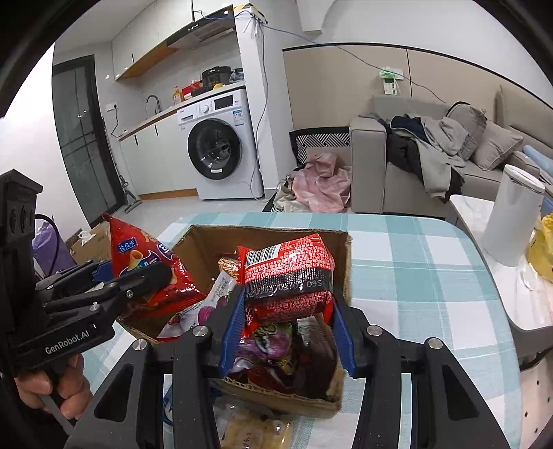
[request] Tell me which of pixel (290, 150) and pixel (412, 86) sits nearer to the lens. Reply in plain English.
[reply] The nearer one is pixel (412, 86).
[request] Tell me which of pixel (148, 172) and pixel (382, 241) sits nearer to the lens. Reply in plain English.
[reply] The nearer one is pixel (382, 241).
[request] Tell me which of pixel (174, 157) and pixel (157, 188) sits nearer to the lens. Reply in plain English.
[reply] The nearer one is pixel (174, 157).
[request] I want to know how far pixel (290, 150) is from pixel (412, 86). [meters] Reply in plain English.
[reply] ~1.49 meters
